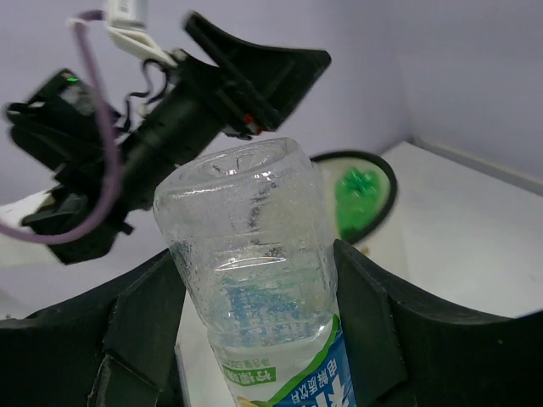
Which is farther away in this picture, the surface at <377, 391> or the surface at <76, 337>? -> the surface at <377, 391>
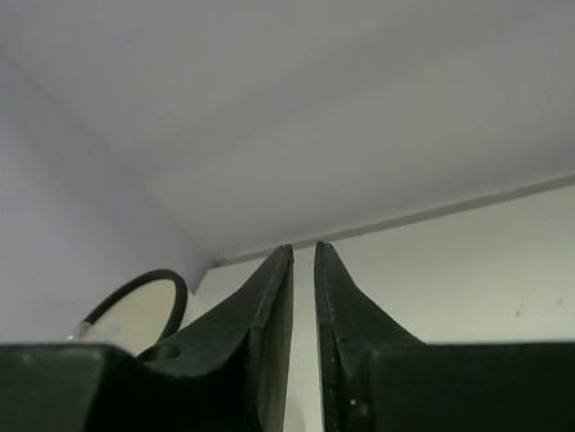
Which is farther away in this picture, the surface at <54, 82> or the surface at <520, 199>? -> the surface at <54, 82>
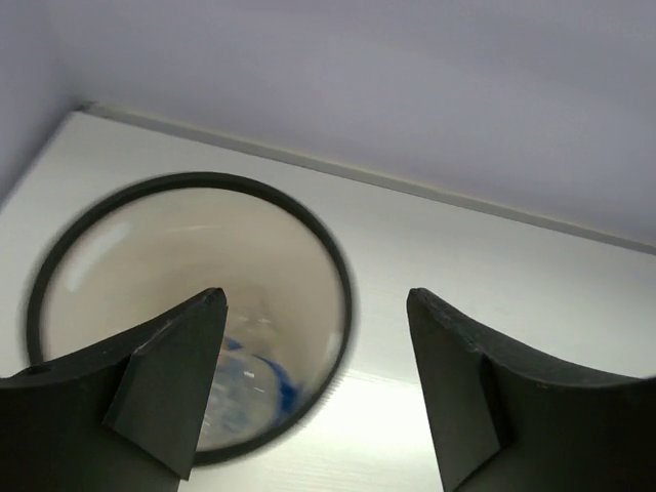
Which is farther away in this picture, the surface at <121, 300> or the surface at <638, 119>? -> the surface at <638, 119>
